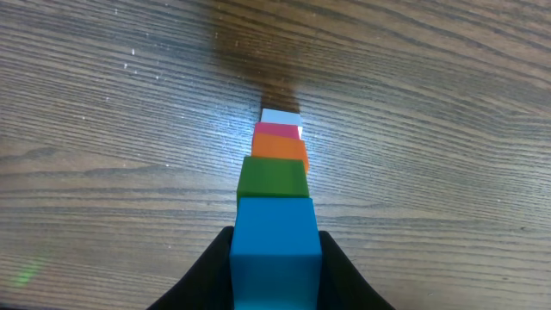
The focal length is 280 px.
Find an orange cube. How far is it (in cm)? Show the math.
Position in the image: (272, 146)
Edges: (253, 141), (307, 157)
Size in the image = √((307 − 253)² + (157 − 141)²) = 56 px
True size ≈ 2.6 cm
Distance from the camera = focal length × true size ÷ size in the image = 280 × 2.6 ÷ 56 = 13.0 cm
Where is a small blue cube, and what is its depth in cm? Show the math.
Position in the image: (276, 248)
Edges: (230, 254), (321, 254)
Size in the image = 321 − 230 = 91 px
True size ≈ 2.5 cm
Distance from the camera = focal length × true size ÷ size in the image = 280 × 2.5 ÷ 91 = 7.7 cm
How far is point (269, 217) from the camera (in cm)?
8.9
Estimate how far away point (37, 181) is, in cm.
21.7
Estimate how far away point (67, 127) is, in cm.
19.7
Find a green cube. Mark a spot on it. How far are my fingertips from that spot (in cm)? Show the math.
Where the fingertips would meet: at (275, 244), depth ≈ 9.9 cm
Green cube: at (272, 177), depth ≈ 10.7 cm
Ahead = object depth − fingertip depth = 10.7 − 9.9 = 0.8 cm
Right of the fingertips ≈ -0.1 cm
Down from the fingertips ≈ -2.3 cm
Straight-line distance = √(ahead² + right² + down²) = √(0.8² + (-0.1)² + (-2.3)²) = 2.4 cm
